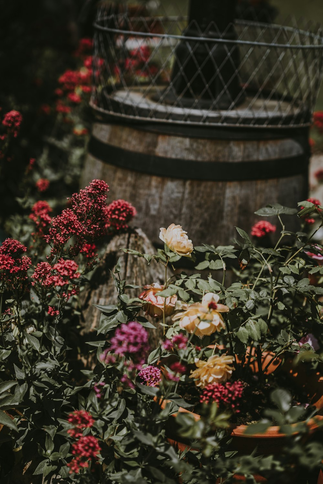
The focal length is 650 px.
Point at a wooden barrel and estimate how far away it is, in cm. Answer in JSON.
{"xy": [198, 176], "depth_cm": 162.2}
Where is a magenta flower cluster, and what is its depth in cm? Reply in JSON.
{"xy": [224, 394], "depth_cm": 106.8}
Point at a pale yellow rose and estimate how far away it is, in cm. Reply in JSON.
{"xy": [202, 316], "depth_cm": 106.8}
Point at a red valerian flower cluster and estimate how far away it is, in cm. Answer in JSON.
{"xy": [80, 220], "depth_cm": 120.2}
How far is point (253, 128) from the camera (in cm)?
163.7
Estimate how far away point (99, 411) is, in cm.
106.5
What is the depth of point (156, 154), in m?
1.64
